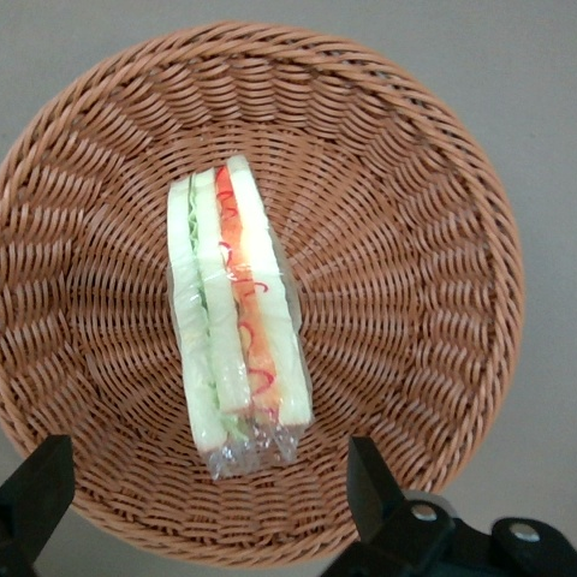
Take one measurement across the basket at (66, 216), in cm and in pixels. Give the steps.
Physical size ≈ 28.9 cm
Edge pixels: (6, 432), (481, 152)
Size in the image = √((481 − 6)² + (432 − 152)²) = 551 px
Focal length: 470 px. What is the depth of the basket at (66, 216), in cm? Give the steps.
Depth = focal length × physical size ÷ size in the image = 470 × 28.9 ÷ 551 = 24.7 cm
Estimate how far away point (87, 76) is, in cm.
22.3
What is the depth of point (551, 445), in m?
0.317
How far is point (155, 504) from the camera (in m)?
0.279
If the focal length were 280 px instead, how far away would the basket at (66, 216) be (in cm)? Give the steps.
Depth = focal length × physical size ÷ size in the image = 280 × 28.9 ÷ 551 = 14.7 cm
